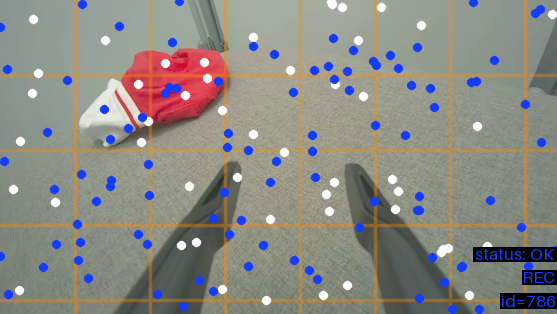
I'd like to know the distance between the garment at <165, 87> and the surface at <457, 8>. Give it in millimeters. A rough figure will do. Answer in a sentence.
The segment joining the garment at <165, 87> and the surface at <457, 8> has a length of 526 mm.
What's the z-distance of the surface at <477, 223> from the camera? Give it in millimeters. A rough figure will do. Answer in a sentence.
From where the picture was taken, the surface at <477, 223> is about 144 mm away.
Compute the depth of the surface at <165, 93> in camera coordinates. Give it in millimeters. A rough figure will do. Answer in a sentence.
The surface at <165, 93> has a depth from the camera of 291 mm.
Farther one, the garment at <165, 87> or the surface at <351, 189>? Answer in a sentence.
Looking at the garment at <165, 87> and the surface at <351, 189>, the one further back is the garment at <165, 87>.
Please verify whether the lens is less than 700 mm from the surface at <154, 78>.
Yes.
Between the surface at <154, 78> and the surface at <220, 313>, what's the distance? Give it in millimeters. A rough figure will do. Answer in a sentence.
The vector from the surface at <154, 78> to the surface at <220, 313> has a length of 266 mm.
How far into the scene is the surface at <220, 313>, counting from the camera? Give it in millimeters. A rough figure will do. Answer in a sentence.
The depth of the surface at <220, 313> is 141 mm.
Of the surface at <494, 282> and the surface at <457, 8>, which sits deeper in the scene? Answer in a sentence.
Looking at the surface at <494, 282> and the surface at <457, 8>, the one further back is the surface at <457, 8>.
